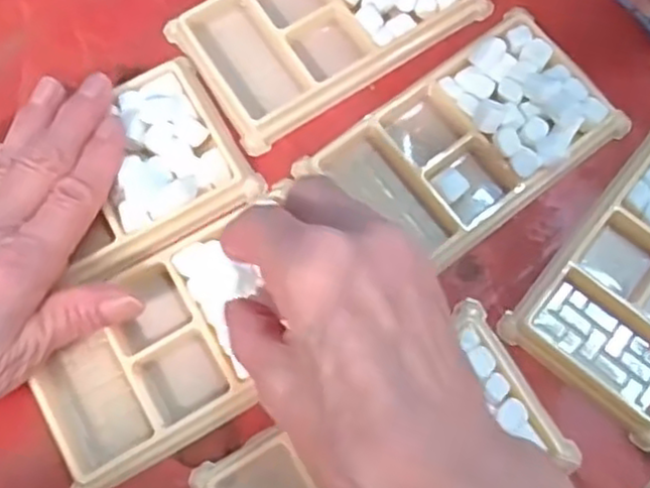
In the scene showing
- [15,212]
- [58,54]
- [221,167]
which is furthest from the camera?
[58,54]

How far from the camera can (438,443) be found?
192 mm

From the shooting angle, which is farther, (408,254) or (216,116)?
(216,116)

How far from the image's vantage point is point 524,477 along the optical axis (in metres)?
0.196

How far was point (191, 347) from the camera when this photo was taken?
308 mm

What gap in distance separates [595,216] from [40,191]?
0.764ft

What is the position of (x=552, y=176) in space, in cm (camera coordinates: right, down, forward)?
(10.3, -3.0, 31.3)

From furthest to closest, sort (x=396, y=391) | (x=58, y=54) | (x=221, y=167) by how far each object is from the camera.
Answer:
(x=58, y=54) → (x=221, y=167) → (x=396, y=391)

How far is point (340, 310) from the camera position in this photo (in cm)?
19.9

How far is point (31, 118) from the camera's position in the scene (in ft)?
1.020

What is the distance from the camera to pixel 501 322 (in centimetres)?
30.3

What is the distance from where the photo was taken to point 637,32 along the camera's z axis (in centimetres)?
34.1

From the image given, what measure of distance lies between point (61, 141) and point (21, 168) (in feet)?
0.064

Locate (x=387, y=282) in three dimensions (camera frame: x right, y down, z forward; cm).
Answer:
(1.8, 1.1, 20.6)

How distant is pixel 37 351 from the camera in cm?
28.0

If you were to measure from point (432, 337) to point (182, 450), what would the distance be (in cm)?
13.9

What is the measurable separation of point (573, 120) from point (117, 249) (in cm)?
20.9

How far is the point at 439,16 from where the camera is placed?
0.337 meters

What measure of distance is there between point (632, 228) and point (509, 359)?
85 millimetres

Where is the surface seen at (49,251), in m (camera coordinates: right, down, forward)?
(-0.106, 0.003, 0.287)

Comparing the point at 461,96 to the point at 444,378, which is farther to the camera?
the point at 461,96

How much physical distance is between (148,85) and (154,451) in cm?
16.1

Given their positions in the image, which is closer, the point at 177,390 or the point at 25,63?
the point at 177,390
